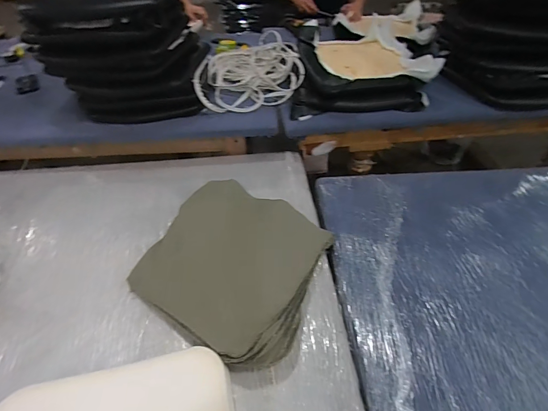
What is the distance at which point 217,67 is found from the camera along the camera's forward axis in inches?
58.95

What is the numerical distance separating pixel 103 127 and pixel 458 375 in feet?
4.344

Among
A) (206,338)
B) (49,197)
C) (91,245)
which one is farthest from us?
(49,197)

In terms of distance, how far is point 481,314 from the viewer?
0.813 meters

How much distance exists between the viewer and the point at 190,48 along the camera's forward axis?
1.251 metres

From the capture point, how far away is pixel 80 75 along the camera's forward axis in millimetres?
1130

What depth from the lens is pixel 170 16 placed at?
1.121 metres

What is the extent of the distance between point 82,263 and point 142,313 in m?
0.258

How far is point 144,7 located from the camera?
1.012 meters

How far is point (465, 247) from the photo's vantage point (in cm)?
95.8

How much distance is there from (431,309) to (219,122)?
3.053 ft

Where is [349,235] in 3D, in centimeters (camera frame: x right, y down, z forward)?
(22.5, 8.9, 99.3)

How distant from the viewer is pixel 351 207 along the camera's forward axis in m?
1.058

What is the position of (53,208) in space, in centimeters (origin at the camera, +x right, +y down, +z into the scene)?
(-73.7, 1.1, 112.1)

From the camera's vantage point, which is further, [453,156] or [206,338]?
[453,156]

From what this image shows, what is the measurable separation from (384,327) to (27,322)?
87.1cm

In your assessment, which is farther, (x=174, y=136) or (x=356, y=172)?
(x=356, y=172)

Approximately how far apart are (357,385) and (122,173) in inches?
40.18

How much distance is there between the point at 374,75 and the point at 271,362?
1045mm

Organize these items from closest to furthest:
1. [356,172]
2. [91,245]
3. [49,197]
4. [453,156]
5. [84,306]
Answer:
[84,306] < [91,245] < [49,197] < [356,172] < [453,156]

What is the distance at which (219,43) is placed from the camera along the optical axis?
1681 mm

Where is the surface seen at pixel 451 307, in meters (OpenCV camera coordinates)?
(0.434, 0.250, 0.821)

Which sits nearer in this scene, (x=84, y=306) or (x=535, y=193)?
(x=84, y=306)
